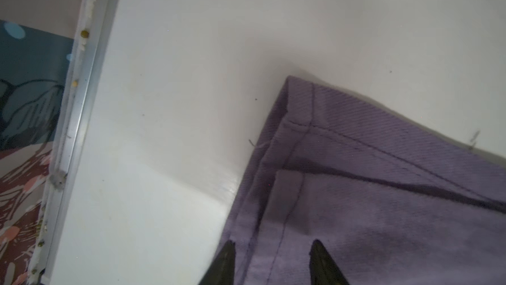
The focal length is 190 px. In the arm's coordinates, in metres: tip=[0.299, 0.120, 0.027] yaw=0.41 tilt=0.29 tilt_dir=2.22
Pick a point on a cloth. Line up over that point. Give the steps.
Cloth: at (426, 222)
Going straight down, the gripper lands at: (272, 232)
Gap right in the picture ≈ 0.080 m
Gap up in the picture ≈ 0.009 m
Picture right, in the arm's axes = (cos(yaw), sin(yaw)) = (cos(0.41), sin(0.41)) = (0.917, 0.399)
Picture up, in the arm's axes = (-sin(yaw), cos(yaw)) = (-0.399, 0.917)
Move = gap right * picture right + gap up * picture up = 0.080 * (0.917, 0.399) + 0.009 * (-0.399, 0.917) = (0.070, 0.040) m
Goal = tip + move = (0.299, 0.120) + (0.070, 0.040) = (0.369, 0.160) m
Length of the move = sqrt(0.070^2 + 0.040^2) = 0.081 m
Lined up to begin with (within 0.02 m)? 0.081 >= 0.02, so no
